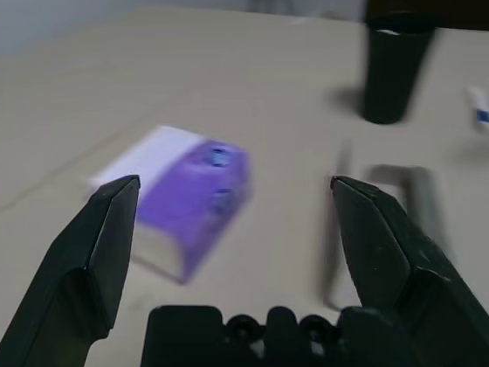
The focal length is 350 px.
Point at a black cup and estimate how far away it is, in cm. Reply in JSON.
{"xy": [400, 37], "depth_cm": 35.4}
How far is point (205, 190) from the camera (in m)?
0.283
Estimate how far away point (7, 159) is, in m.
0.472
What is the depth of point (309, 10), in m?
2.383
